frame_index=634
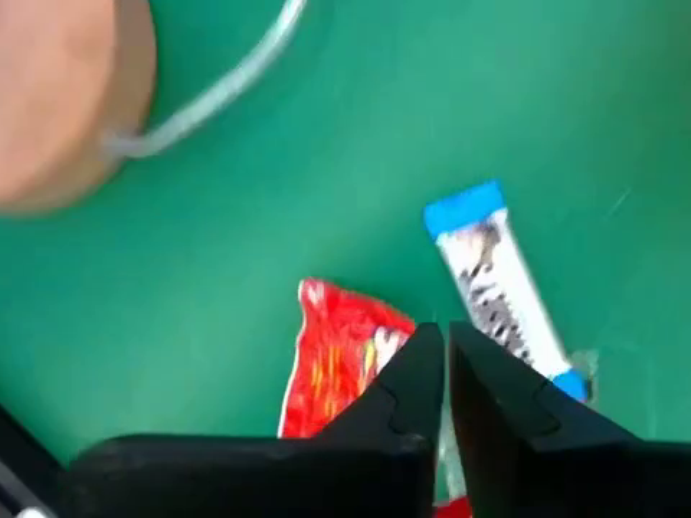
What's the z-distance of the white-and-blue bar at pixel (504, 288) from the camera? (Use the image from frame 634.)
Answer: 7.4 in
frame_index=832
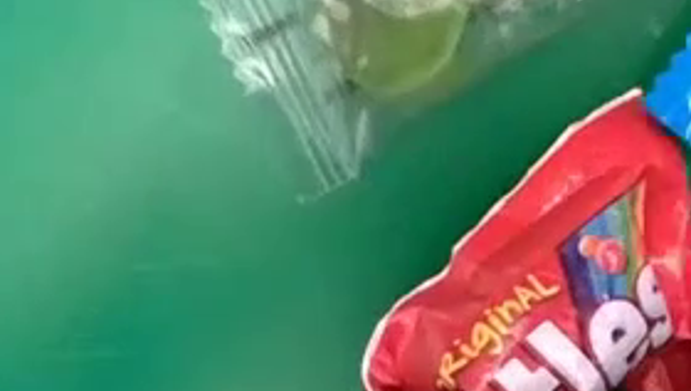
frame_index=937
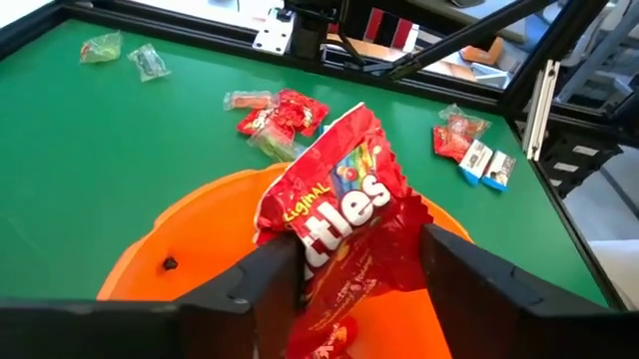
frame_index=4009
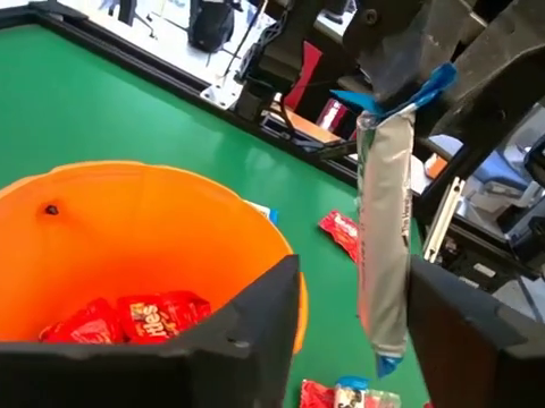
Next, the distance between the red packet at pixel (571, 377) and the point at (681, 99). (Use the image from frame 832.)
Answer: 1.5 in
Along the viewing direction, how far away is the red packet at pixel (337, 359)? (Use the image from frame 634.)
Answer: 7.6 in
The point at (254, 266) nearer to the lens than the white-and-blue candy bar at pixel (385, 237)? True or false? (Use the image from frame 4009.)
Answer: false
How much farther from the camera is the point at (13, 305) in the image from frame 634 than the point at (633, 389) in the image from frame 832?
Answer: 4.8 in
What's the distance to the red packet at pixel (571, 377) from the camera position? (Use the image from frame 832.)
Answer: 3.4 in
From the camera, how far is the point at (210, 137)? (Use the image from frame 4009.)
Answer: 22.7 in
